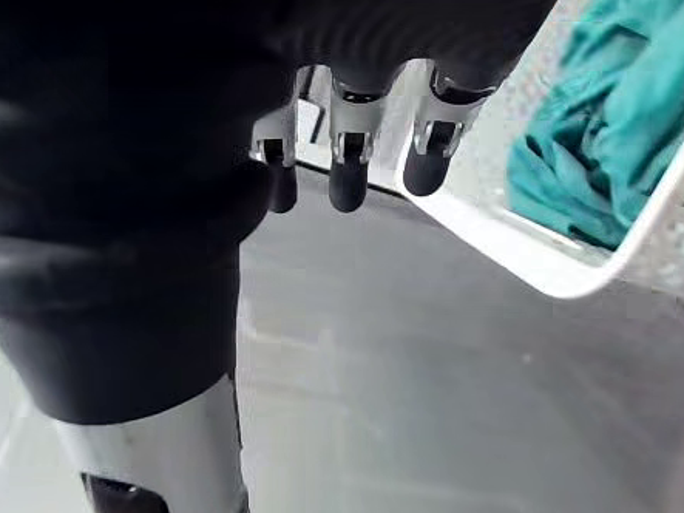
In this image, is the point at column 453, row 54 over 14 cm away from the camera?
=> no
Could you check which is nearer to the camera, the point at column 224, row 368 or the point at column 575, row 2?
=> the point at column 224, row 368
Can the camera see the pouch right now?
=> no
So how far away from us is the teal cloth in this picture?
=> 29.0 cm
